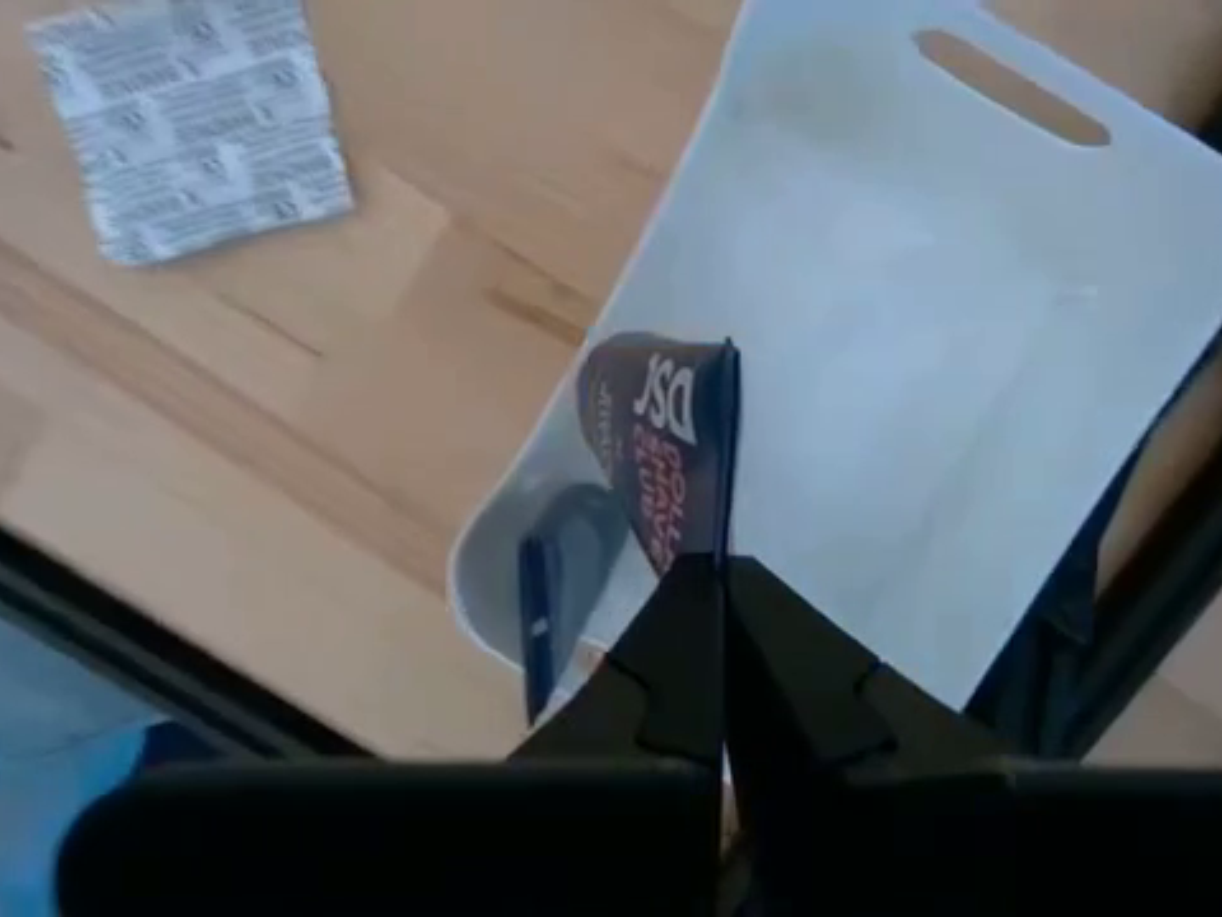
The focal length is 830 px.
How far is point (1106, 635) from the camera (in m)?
0.279
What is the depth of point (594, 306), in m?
0.282
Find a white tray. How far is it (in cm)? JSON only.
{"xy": [968, 278], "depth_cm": 27.3}
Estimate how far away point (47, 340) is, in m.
0.291
